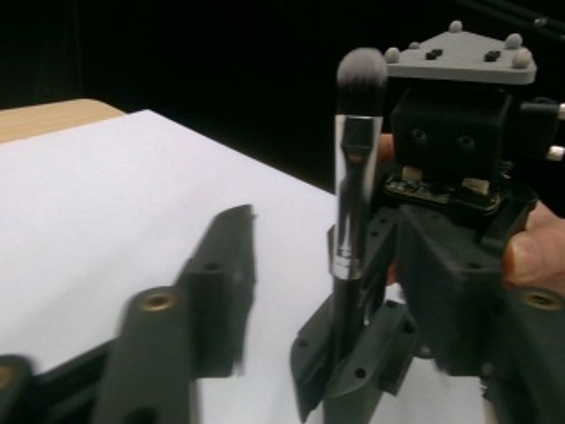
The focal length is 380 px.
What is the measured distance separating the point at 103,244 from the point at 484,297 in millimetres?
304

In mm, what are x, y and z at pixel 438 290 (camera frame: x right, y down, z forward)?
(32, 16, 78)

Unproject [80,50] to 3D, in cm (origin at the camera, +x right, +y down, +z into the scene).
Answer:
(-70.5, -56.3, 134.0)

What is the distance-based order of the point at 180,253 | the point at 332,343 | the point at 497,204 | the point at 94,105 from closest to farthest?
the point at 332,343
the point at 497,204
the point at 180,253
the point at 94,105

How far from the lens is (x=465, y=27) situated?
0.92 m

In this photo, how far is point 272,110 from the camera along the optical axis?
1194 millimetres

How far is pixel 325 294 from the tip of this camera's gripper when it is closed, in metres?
0.25

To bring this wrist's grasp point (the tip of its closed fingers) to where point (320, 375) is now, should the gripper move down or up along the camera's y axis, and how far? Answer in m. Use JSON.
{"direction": "down", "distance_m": 0.040}

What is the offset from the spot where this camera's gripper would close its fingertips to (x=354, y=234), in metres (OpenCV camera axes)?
(0.006, -0.002, -0.017)

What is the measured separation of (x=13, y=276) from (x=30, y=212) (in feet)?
0.25

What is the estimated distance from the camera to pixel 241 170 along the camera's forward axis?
510mm

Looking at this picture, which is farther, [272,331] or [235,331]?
[272,331]

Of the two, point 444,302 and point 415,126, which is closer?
point 444,302

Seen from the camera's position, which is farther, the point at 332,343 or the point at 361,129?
the point at 332,343

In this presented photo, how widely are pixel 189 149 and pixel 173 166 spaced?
63mm

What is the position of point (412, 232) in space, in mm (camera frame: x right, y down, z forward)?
(31, 5, 91)

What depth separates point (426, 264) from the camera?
83 mm

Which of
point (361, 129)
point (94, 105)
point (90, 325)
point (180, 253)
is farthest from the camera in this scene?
point (94, 105)

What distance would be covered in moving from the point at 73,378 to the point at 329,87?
1118 millimetres

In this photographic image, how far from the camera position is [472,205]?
0.16 metres

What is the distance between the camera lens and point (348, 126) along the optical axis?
3.28 inches

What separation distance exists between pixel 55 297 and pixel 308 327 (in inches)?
8.30

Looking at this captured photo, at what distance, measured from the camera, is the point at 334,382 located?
0.335 feet

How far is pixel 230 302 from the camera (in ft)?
0.24

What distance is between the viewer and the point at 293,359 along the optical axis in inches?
4.36

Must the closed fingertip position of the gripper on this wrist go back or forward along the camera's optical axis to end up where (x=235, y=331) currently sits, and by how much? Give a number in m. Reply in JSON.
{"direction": "back", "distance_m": 0.034}

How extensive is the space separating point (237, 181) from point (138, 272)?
0.21 metres
